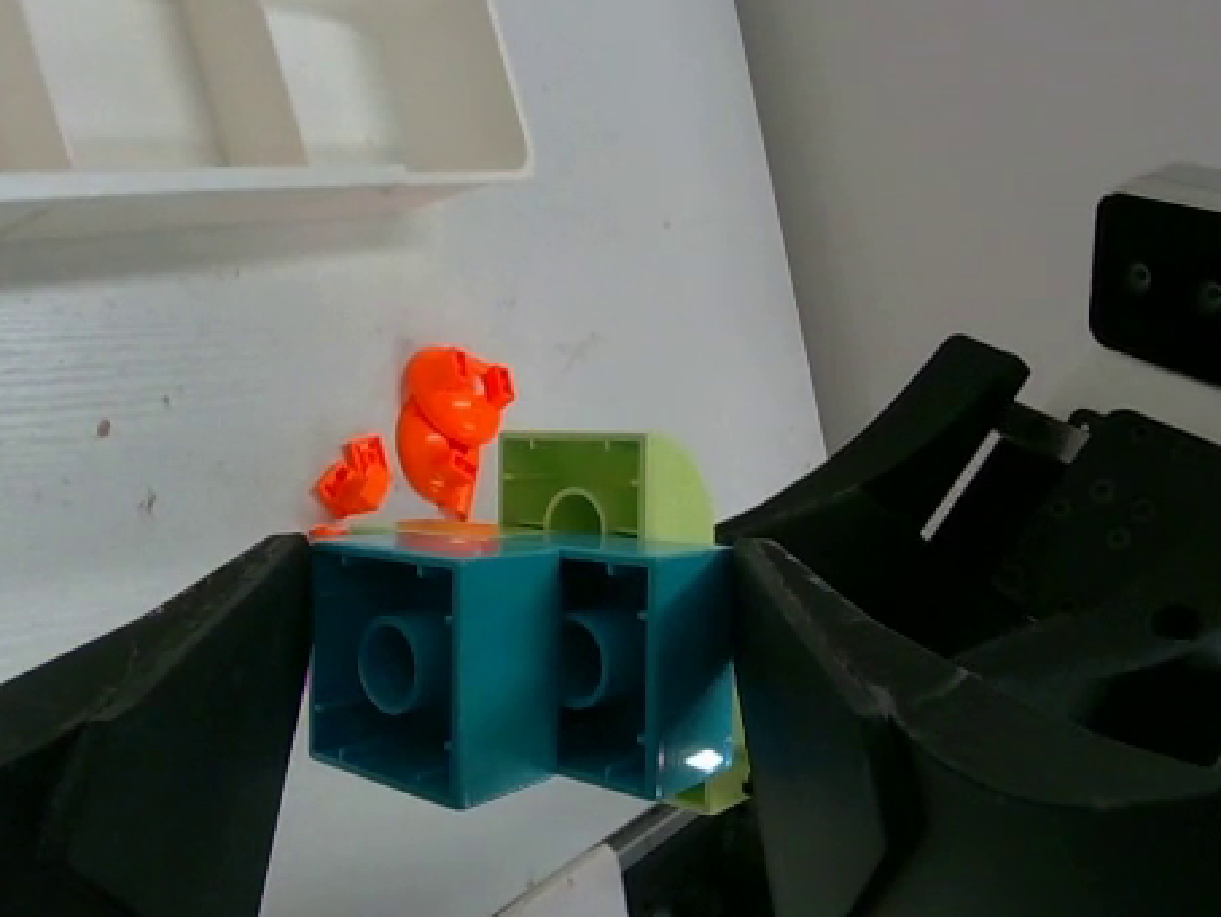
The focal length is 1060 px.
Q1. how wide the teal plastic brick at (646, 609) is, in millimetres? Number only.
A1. 23

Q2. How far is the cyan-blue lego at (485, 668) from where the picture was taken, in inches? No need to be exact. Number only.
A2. 5

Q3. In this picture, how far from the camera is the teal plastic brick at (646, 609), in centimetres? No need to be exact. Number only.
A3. 14

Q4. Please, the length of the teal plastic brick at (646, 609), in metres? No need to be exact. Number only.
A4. 0.03

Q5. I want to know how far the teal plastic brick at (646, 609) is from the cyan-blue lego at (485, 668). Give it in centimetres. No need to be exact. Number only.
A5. 2

